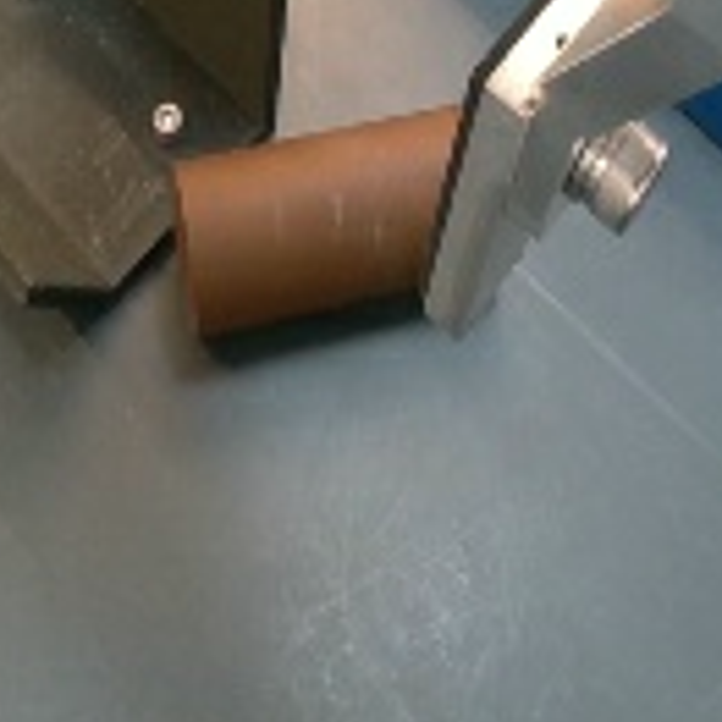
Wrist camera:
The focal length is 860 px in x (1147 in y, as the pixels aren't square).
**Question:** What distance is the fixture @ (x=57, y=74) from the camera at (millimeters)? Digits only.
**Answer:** 282

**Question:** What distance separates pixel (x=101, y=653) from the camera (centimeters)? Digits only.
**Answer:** 22.4

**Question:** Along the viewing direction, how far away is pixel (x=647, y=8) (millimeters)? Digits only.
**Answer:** 101

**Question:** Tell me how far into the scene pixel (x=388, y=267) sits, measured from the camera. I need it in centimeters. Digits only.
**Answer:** 25.2

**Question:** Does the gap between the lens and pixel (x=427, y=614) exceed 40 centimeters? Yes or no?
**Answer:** no

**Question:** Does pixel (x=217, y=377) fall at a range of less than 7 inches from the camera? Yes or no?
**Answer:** no

